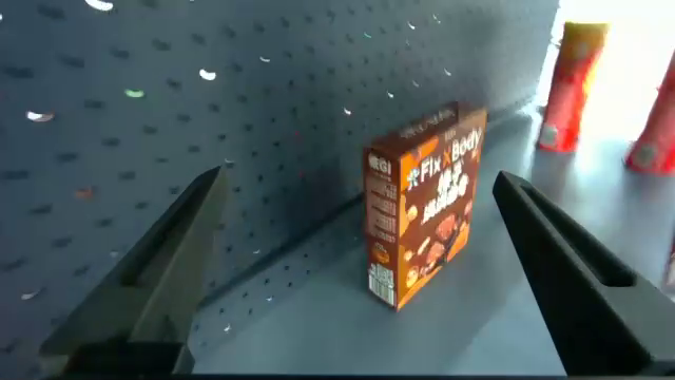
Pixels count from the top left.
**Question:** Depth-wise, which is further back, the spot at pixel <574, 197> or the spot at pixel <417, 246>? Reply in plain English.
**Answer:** The spot at pixel <574, 197> is farther.

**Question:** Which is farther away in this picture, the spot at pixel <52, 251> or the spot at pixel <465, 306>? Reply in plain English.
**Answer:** The spot at pixel <465, 306>, it's more distant.

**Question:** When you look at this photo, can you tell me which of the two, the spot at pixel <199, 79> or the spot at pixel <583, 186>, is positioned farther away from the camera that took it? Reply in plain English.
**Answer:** That would be the spot at pixel <583, 186>.

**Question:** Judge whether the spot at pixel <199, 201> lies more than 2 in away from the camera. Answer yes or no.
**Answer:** yes

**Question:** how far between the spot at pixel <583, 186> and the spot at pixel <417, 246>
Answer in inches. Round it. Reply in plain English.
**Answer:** Just about 14 in.

